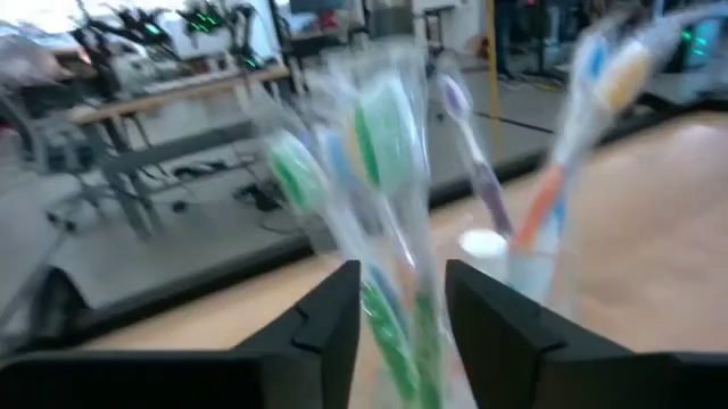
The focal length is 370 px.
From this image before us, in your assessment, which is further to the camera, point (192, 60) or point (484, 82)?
point (484, 82)

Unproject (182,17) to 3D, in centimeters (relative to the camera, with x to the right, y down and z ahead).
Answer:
(-119.6, -123.8, 236.9)

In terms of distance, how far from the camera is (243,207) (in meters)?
2.581

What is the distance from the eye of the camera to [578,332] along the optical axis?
0.210 ft

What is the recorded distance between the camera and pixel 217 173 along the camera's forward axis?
262.1 centimetres

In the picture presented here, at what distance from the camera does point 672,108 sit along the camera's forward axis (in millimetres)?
530

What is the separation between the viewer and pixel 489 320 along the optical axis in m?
0.075

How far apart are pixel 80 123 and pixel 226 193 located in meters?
1.041

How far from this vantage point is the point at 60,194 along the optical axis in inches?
128.21

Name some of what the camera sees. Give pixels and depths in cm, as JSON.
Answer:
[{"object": "wrapped green toothbrushes", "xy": [396, 318], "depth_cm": 13.2}]

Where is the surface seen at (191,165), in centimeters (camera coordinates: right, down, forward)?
(-129.1, -31.7, 270.5)

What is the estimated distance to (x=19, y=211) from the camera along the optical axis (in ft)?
10.641

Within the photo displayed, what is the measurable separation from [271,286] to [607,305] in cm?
26.8

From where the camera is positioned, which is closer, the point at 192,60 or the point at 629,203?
the point at 629,203

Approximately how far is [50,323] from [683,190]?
1.919 ft

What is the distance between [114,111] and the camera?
2072 millimetres

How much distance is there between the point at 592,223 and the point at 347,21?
2953 millimetres
